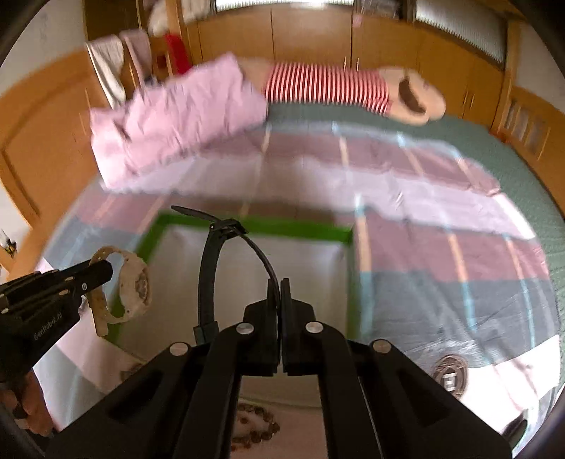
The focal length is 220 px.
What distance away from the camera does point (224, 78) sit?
53.5 centimetres

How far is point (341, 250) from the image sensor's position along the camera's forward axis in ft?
0.92

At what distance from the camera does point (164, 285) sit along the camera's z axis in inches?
11.28

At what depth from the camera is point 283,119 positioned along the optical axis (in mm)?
652

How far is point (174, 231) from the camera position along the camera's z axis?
0.32 metres

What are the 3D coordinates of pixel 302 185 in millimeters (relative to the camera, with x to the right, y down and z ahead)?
(45, -85, 415)

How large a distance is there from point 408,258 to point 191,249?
1.123 feet

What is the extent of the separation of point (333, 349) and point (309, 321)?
0.02m

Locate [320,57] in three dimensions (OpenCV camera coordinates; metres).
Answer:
(0.202, -0.850, 0.805)

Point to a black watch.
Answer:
(212,268)

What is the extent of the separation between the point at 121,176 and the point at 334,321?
1.957ft

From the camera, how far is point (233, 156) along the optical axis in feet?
1.66

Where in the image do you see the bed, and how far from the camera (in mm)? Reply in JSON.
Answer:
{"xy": [441, 247], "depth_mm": 299}

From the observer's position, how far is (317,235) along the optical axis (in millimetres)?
272

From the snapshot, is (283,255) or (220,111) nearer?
(283,255)

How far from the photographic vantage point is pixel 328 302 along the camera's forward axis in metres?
0.26

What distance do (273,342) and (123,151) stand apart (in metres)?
0.60

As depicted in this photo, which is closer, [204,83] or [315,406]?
[315,406]

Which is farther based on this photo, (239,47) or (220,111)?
(239,47)
